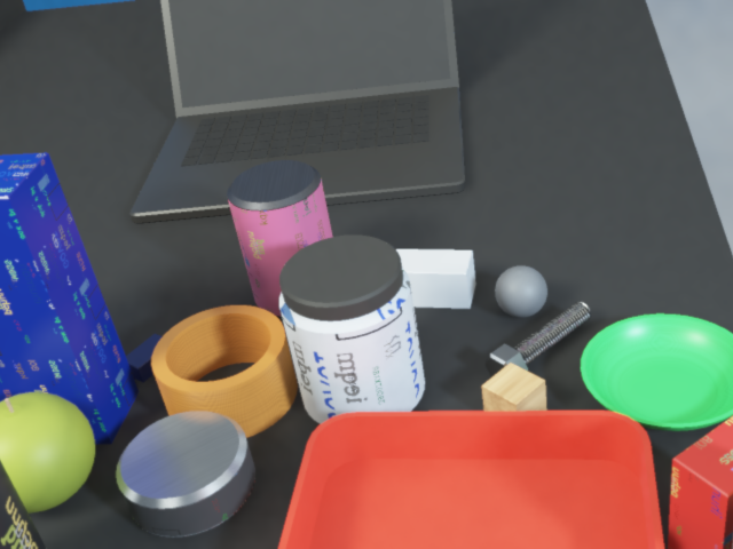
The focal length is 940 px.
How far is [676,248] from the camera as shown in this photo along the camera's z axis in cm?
77.0

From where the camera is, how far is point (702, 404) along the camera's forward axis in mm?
617

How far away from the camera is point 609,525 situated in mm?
550

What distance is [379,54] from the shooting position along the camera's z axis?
3.505 feet

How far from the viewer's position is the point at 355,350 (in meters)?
0.601

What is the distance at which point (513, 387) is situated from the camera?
620mm

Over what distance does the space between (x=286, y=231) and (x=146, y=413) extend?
17.1 cm

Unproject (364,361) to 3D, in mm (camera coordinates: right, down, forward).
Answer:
(-1, 56, 608)

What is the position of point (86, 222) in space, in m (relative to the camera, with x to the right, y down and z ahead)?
(-0.281, -0.052, 0.953)

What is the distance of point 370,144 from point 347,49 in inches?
6.19

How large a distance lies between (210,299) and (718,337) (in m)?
0.412

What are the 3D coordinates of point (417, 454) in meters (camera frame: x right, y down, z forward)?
(0.033, 0.118, 0.614)

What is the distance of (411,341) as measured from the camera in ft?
2.067

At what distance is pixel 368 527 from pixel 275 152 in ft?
1.678

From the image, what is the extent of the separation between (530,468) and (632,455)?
6.4 cm

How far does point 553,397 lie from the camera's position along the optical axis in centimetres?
64.9

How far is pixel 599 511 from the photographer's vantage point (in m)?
0.560
